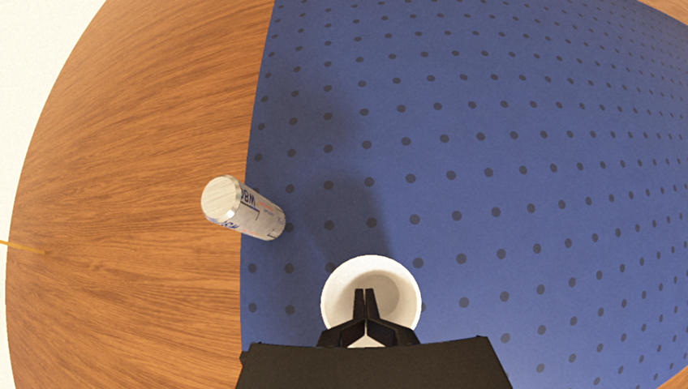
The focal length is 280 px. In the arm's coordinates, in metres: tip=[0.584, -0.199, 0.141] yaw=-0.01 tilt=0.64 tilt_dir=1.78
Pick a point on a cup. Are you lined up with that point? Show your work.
Cup: pixel (384, 291)
Going straight down, the gripper lands at: (378, 287)
Gap right in the image ≈ 0.008 m
Gap up in the image ≈ -0.006 m
Image right, in the arm's axes = (cos(yaw), sin(yaw)) = (cos(-0.01), sin(-0.01)) = (1.000, -0.010)
Image up, in the arm's axes = (-sin(yaw), cos(yaw)) = (0.010, 1.000)
Move = gap right × image right + gap up × image up = 0.008 × (1.000, -0.010) + (-0.006) × (0.010, 1.000) = (0.008, -0.006) m
New position = tip + move = (0.584, -0.199) + (0.008, -0.006) = (0.592, -0.205) m
Distance to move = √(0.008² + (-0.006)²) = 0.010 m
Lined up (within 0.02 m)? 0.010 < 0.02, so yes
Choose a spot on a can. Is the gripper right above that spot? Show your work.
Can: pixel (241, 208)
Going straight down, the gripper lands at: (378, 287)
Gap right in the image ≈ -0.130 m
Gap up in the image ≈ 0.079 m
Image right, in the arm's axes = (cos(yaw), sin(yaw)) = (cos(-0.01), sin(-0.01)) = (1.000, -0.010)
Image up, in the arm's axes = (-sin(yaw), cos(yaw)) = (0.010, 1.000)
Move = gap right × image right + gap up × image up = -0.130 × (1.000, -0.010) + 0.079 × (0.010, 1.000) = (-0.129, 0.080) m
New position = tip + move = (0.584, -0.199) + (-0.129, 0.080) = (0.455, -0.119) m
Distance to move = √((-0.129)² + 0.080²) = 0.152 m
Lined up (within 0.02 m)? 0.152 ≥ 0.02, so no
